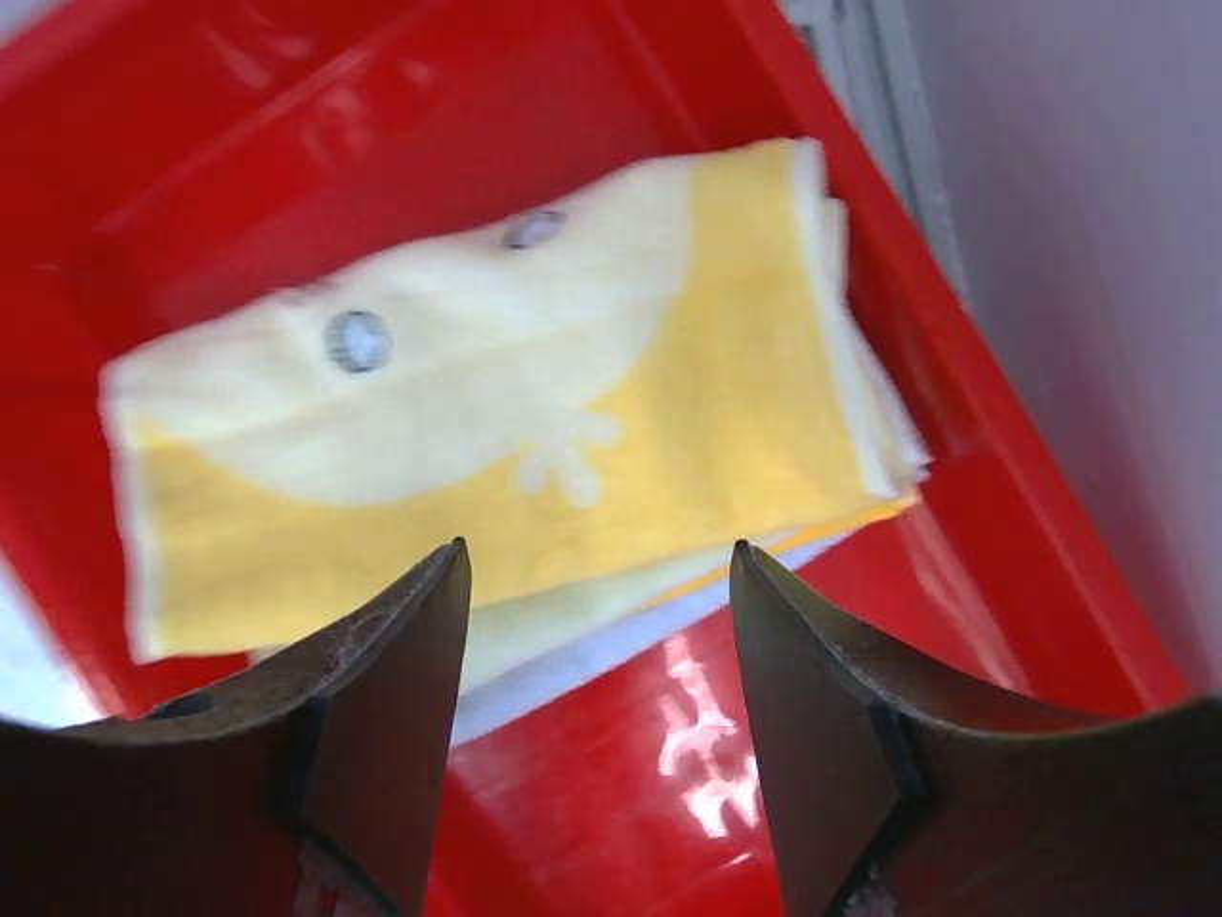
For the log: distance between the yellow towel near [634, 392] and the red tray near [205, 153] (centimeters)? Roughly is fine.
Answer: 20 cm.
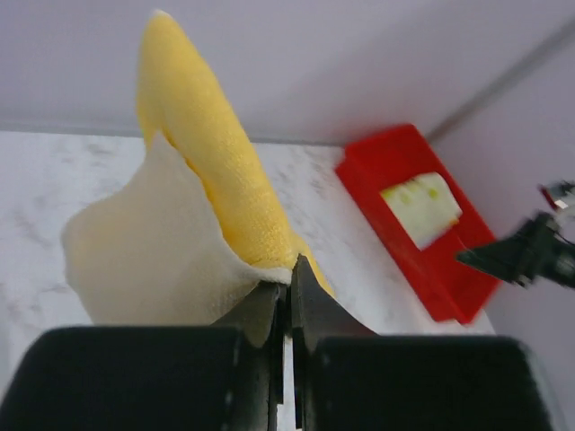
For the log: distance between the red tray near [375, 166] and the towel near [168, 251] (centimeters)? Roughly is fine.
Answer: 77 cm.
